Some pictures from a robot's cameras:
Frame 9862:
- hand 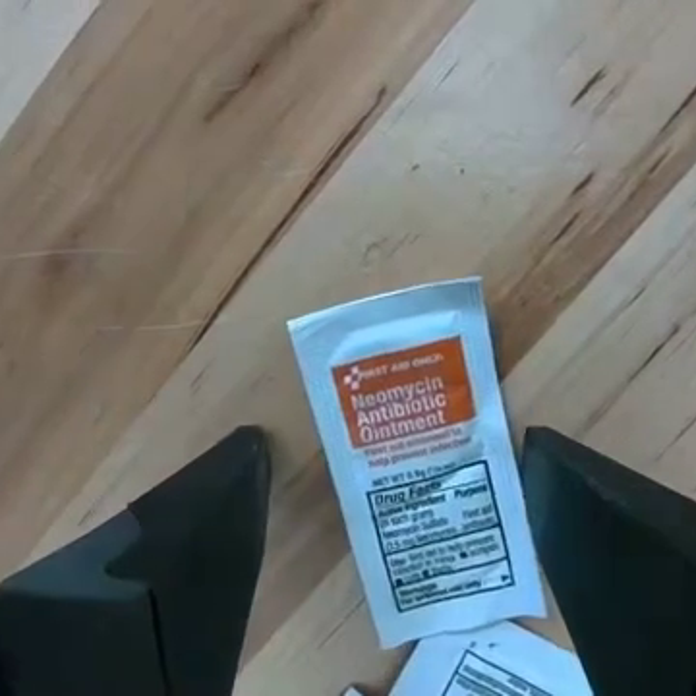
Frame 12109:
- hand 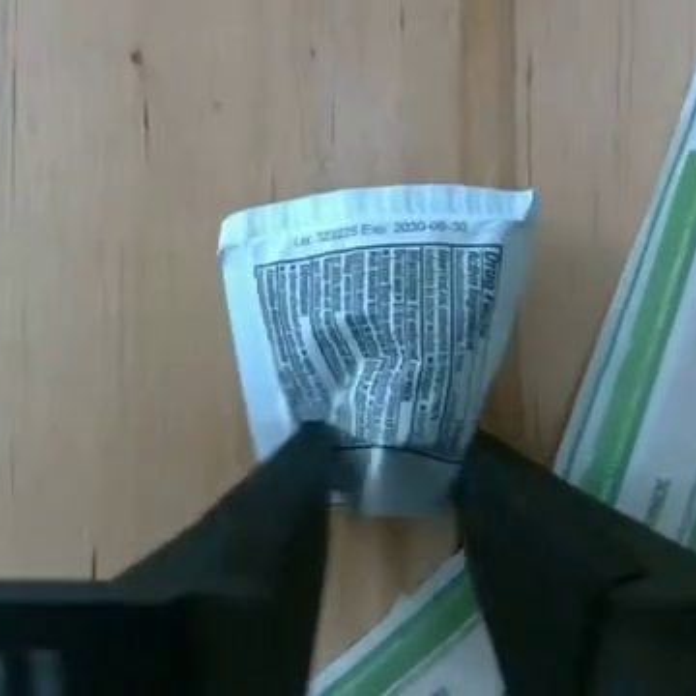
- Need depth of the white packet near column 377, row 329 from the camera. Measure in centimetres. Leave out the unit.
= 8.2
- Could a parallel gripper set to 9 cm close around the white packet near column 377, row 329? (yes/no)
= Yes
